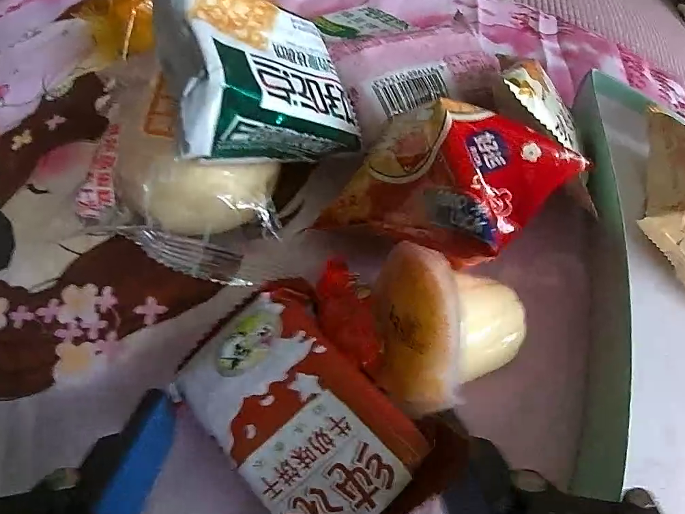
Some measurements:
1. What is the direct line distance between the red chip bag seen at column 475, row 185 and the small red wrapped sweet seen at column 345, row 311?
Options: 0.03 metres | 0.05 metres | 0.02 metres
0.05 metres
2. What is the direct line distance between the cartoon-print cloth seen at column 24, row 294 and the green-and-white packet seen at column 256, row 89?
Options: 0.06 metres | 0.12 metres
0.12 metres
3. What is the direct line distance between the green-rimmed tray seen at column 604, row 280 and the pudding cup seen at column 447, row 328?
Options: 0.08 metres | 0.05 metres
0.08 metres
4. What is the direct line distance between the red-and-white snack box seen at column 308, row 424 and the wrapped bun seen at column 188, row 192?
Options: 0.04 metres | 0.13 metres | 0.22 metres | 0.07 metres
0.07 metres
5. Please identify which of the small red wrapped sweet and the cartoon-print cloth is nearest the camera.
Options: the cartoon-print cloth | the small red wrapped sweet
the small red wrapped sweet
